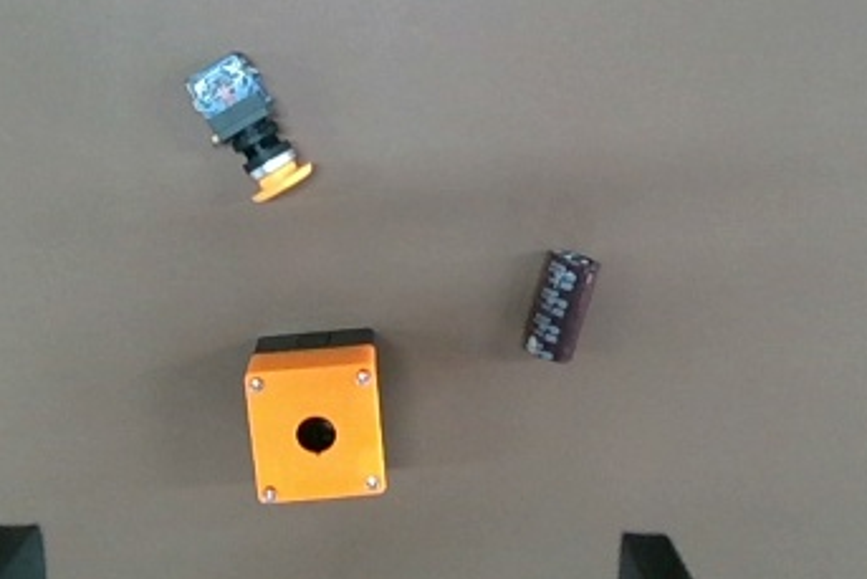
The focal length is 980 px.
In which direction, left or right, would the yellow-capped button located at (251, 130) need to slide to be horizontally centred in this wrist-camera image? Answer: Right.
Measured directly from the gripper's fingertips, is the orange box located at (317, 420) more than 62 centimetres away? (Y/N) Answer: N.
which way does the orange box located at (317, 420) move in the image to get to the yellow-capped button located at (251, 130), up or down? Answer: Up.
